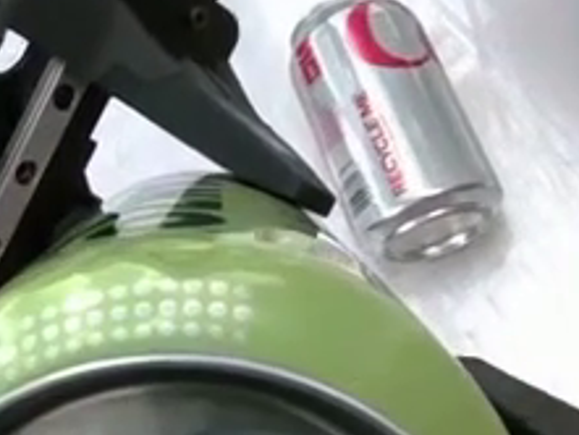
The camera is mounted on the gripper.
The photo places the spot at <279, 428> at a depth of 2.6 inches.
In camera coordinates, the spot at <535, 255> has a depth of 16.3 inches.
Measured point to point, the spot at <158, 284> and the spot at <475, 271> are 14.3 inches apart.
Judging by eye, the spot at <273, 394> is 2.5 inches from the camera.
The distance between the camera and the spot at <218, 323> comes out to 2.6 inches.
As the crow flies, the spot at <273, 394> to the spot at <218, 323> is 0.3 inches.
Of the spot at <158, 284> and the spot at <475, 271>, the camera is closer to the spot at <158, 284>.
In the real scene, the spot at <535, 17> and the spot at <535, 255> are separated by 4.7 inches, point to point.
